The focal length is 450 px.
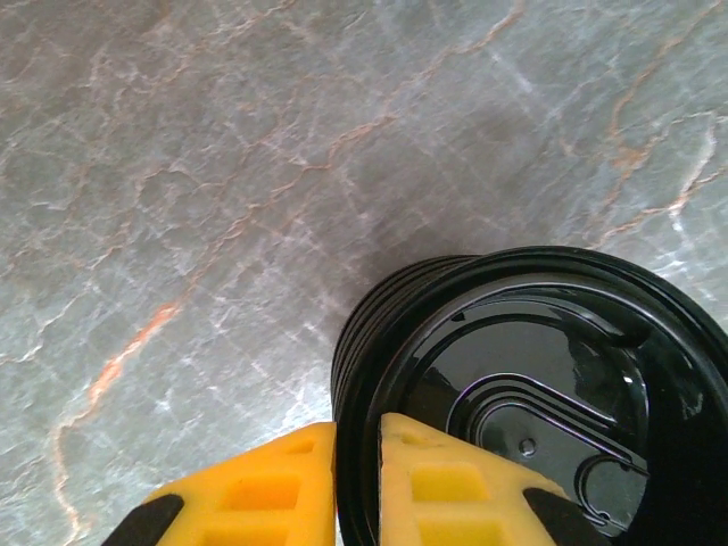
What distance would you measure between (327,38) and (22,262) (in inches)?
5.77

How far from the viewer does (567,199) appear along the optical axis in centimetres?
17.3

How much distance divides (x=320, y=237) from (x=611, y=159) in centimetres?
11.7

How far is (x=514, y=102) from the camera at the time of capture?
6.66 inches

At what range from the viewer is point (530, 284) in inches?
3.78

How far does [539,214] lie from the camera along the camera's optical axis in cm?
17.4

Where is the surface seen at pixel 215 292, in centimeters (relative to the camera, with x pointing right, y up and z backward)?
(-5.6, -0.7, -17.6)

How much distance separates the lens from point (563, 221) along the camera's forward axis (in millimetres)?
174

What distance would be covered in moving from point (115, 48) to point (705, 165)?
0.755 ft

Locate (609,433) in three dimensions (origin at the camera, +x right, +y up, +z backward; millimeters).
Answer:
(59, -38, -105)

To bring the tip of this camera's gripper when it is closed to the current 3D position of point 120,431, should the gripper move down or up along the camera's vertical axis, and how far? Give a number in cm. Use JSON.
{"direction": "down", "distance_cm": 3.0}

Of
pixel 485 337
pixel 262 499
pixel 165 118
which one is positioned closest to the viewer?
pixel 262 499

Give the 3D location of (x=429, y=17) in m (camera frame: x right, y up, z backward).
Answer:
(0.026, 0.096, -0.166)

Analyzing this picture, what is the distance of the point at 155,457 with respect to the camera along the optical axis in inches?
7.16

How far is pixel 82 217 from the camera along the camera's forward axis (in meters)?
0.172

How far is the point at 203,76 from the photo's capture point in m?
0.167

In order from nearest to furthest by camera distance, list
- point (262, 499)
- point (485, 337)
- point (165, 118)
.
point (262, 499) → point (485, 337) → point (165, 118)

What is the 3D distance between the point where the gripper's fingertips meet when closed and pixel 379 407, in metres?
0.008

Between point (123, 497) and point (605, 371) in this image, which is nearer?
point (605, 371)

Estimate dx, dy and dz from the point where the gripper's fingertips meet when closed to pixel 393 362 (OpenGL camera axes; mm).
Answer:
(6, 16, 1)

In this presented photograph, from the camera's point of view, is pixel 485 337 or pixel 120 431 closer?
pixel 485 337

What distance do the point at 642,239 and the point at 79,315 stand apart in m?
0.225

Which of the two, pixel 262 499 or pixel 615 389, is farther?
pixel 615 389

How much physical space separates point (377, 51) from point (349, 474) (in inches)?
5.76

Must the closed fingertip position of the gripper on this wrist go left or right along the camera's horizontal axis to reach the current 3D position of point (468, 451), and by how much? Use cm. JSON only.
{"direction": "right", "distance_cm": 1.7}

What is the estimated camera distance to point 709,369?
9.2cm

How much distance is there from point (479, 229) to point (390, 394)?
10.0 cm
